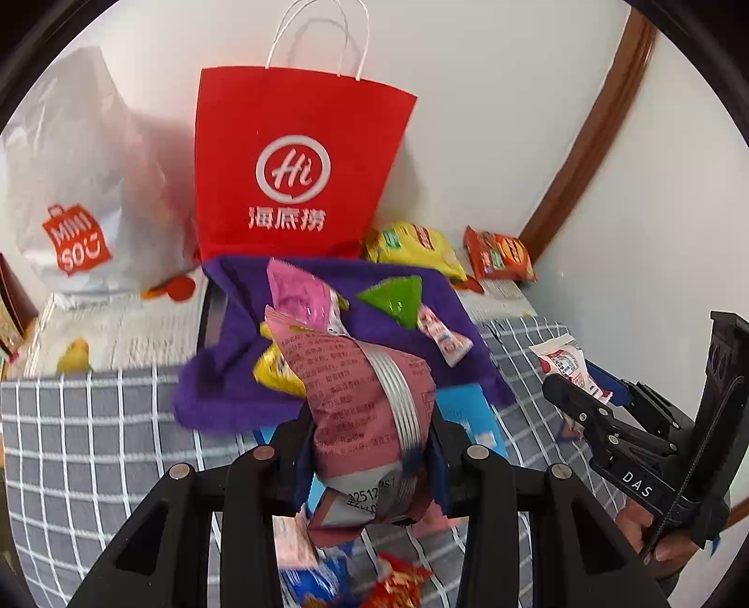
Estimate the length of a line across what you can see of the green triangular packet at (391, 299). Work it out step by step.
Real size ≈ 8.6 cm
Opposite edges: (357, 297), (421, 302)
Size in pixels = sqrt((421 - 357)^2 + (302 - 297)^2) = 64 px
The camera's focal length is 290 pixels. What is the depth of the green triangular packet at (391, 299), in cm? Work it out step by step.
Depth = focal length * real size / size in pixels = 290 * 8.6 / 64 = 39.0 cm
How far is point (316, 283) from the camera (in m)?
0.30
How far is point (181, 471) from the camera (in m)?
0.06
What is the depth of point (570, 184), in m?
0.48
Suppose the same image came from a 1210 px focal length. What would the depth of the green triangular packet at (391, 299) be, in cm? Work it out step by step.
Depth = focal length * real size / size in pixels = 1210 * 8.6 / 64 = 162.6 cm
